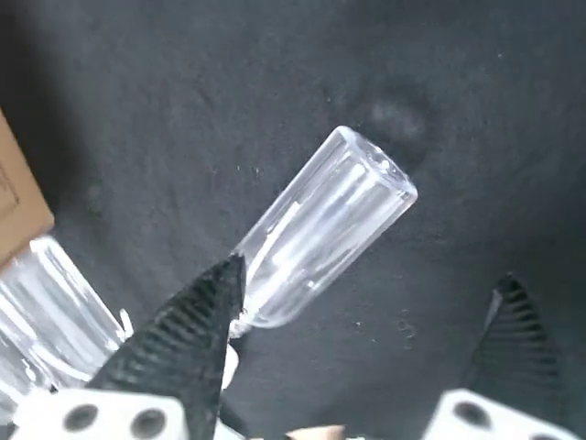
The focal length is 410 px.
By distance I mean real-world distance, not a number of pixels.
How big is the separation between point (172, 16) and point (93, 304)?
15.6 centimetres

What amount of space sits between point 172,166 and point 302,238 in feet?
0.224

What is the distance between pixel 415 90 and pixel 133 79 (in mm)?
113

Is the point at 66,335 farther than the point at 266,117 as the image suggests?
Yes

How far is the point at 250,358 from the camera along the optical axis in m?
0.242

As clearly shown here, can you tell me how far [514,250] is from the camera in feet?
0.640

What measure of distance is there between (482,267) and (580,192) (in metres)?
0.052

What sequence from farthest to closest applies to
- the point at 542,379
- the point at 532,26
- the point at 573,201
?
the point at 573,201 → the point at 532,26 → the point at 542,379

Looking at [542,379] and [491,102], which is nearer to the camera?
[542,379]

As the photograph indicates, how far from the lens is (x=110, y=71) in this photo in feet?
0.554

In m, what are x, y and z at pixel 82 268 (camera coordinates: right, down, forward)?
(-0.106, 0.027, 0.217)

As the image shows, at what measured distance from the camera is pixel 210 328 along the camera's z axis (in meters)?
0.101

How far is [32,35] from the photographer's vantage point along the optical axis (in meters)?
0.164

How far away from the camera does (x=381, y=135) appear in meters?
0.173

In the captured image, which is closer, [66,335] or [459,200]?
[459,200]

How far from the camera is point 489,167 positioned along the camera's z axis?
0.579 ft

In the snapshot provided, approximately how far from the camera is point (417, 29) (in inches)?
6.06

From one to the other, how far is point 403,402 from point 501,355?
185 millimetres

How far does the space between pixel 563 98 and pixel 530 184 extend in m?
0.037

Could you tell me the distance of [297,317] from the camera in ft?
0.735

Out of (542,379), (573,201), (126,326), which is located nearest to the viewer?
(542,379)

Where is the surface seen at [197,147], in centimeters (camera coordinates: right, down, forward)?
(-3.9, -3.0, 18.2)

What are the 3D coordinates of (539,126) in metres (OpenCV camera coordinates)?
(0.101, -0.036, 0.167)
